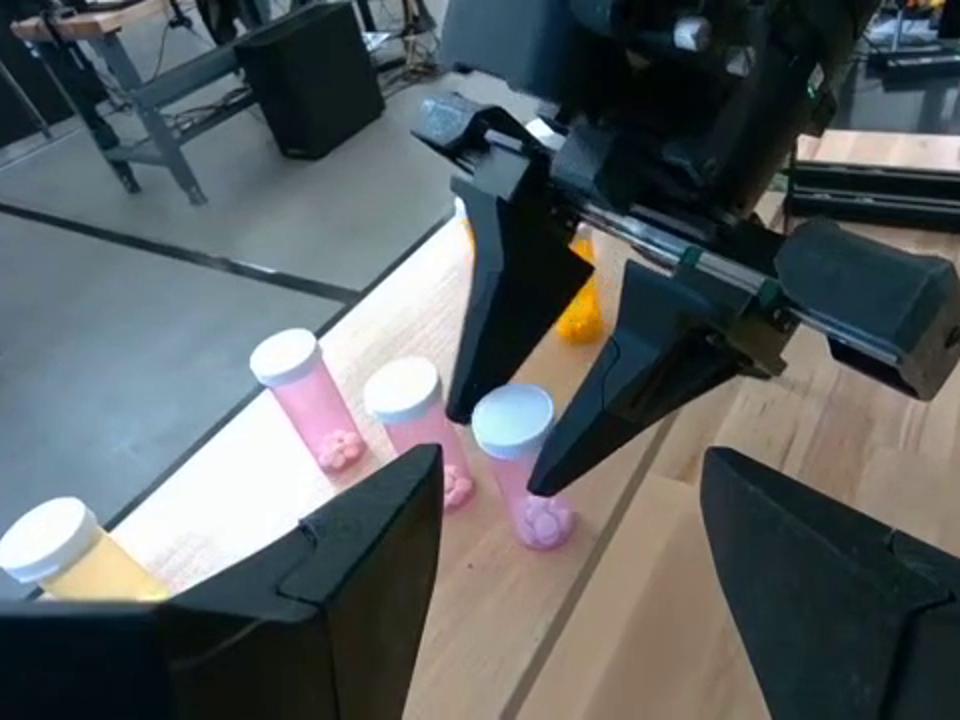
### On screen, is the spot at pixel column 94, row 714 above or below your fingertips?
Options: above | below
below

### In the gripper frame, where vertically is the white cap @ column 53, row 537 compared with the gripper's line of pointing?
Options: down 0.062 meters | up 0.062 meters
down 0.062 meters

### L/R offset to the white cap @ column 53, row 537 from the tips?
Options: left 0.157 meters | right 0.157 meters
left 0.157 meters

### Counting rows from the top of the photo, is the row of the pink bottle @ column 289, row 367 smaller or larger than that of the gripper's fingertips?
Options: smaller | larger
smaller

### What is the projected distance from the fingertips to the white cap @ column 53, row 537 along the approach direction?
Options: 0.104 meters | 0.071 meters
0.071 meters

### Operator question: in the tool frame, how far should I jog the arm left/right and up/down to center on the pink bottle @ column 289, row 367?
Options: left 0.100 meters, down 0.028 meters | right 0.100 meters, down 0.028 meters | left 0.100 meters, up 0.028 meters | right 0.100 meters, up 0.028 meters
left 0.100 meters, down 0.028 meters

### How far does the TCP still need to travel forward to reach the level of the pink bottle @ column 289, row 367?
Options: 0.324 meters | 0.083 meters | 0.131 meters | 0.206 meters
0.131 meters

